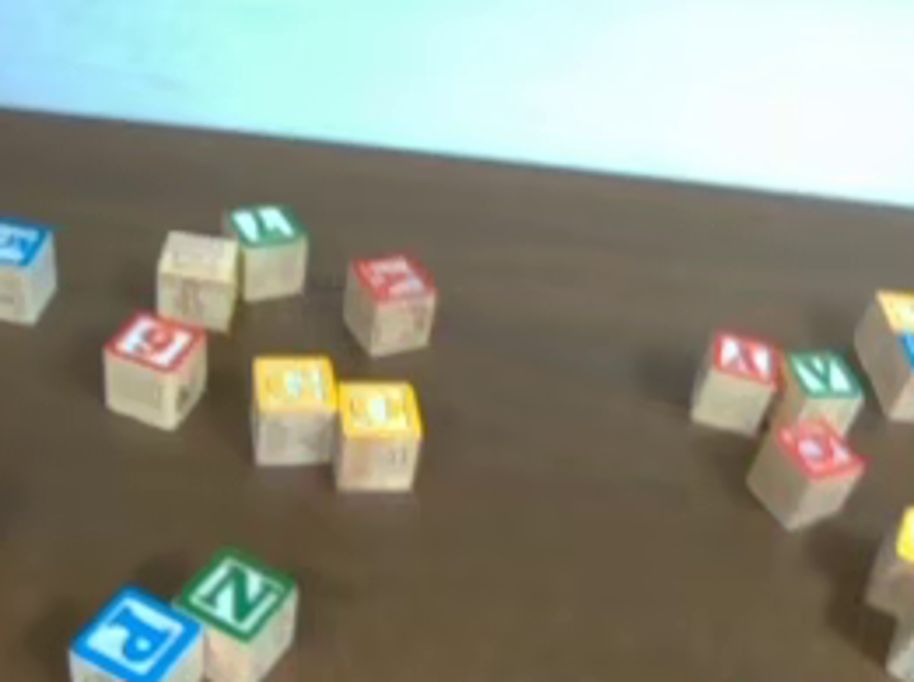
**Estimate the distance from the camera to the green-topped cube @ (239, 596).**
0.367 m

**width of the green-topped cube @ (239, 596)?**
0.038 m

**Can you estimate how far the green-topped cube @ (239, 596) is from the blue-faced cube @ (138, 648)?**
0.037 m

